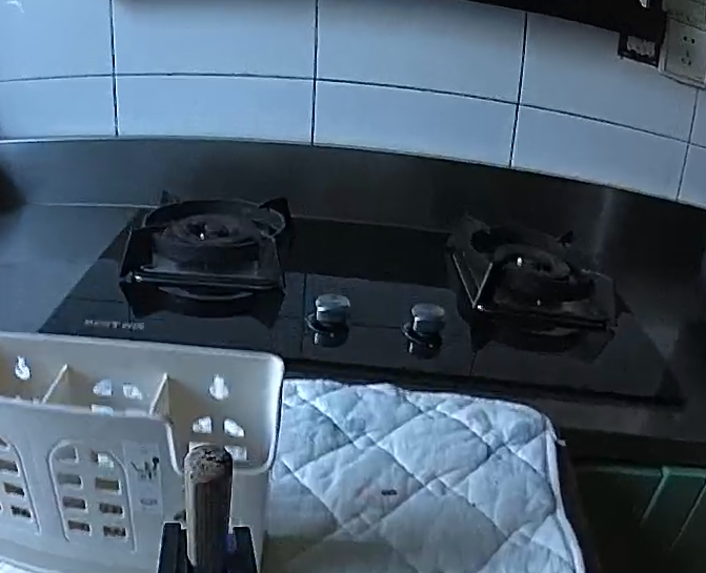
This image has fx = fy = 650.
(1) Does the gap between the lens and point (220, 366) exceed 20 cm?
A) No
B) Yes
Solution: B
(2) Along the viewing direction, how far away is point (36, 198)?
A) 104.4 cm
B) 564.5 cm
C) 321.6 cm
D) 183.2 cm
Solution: A
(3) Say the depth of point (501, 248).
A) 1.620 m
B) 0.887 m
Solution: B
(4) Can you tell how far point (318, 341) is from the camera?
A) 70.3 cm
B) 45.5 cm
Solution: A
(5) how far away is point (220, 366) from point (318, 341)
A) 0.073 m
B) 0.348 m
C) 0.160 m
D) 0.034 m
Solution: B
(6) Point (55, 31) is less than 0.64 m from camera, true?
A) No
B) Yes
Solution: A
